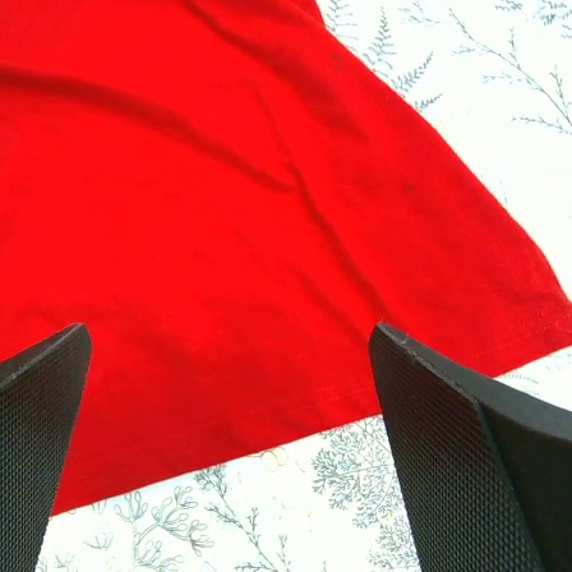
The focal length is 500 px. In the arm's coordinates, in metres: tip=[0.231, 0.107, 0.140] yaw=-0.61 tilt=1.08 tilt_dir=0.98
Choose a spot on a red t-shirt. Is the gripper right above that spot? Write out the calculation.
Red t-shirt: at (139, 150)
Where the gripper would land: (239, 354)
Gap right in the image ~ -0.058 m
Gap up in the image ~ 0.118 m
Image right, in the arm's axes = (cos(yaw), sin(yaw)) = (cos(-0.61), sin(-0.61)) = (0.820, -0.573)
Image up, in the arm's axes = (-sin(yaw), cos(yaw)) = (0.573, 0.820)
Move = gap right * image right + gap up * image up = -0.058 * (0.820, -0.573) + 0.118 * (0.573, 0.820) = (0.020, 0.130) m
Target = tip + move = (0.231, 0.107) + (0.020, 0.130) = (0.251, 0.237) m
Distance to move = sqrt(0.020**2 + 0.130**2) = 0.132 m
Lined up (within 0.02 m)? 0.132 >= 0.02, so no
